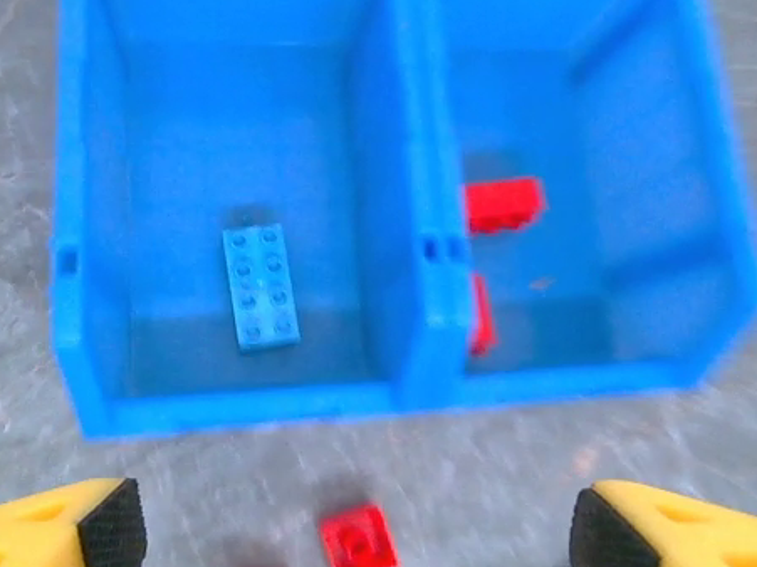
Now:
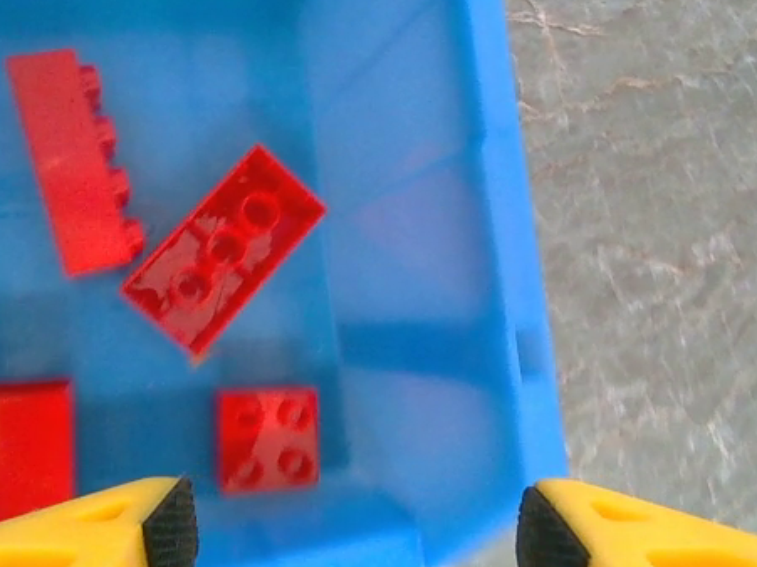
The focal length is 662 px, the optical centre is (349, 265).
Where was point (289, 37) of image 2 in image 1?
[569, 109]
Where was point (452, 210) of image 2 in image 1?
[697, 177]
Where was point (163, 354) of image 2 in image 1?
[508, 279]
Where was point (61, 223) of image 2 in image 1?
[480, 195]
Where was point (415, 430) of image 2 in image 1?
[671, 305]
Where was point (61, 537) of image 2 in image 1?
on the gripper
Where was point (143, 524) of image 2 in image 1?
on the gripper
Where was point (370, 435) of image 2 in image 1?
[632, 326]
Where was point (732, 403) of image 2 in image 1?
out of view
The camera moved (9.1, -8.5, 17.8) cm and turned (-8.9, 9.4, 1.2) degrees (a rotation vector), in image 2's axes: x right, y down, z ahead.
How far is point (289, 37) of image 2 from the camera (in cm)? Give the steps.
In image 1: (569, 109)
Lens distortion: small
Corrected for the turn = (569, 109) rotated by (8.9, -9.4, -1.2) degrees = (457, 0)
Shift in x = 457 - 289 = 168 px
Pixels from centre = 457 - 349 = 108 px
Depth = (focal length · move right - pixels from centre · move ahead) / shift = (662 · 9.1 - 108 · 17.8) / 168 = (6024.2 - 1922.4) / 168 = 4101.8 / 168 = 24.4 cm
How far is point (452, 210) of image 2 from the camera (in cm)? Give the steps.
In image 1: (697, 177)
Lens distortion: small
Corrected for the turn = (697, 177) rotated by (8.9, -9.4, -1.2) degrees = (574, 73)
Shift in y = 73 - 210 = -137 px
Pixels from centre = 73 - 265 = -192 px
Depth = (focal length · move down - pixels from centre · move ahead) / shift = (662 · (-8.5) - (-192) · 17.8) / (-137) = (-5627 - (-3417.6)) / (-137) = -2209.4 / (-137) = 16.1 cm
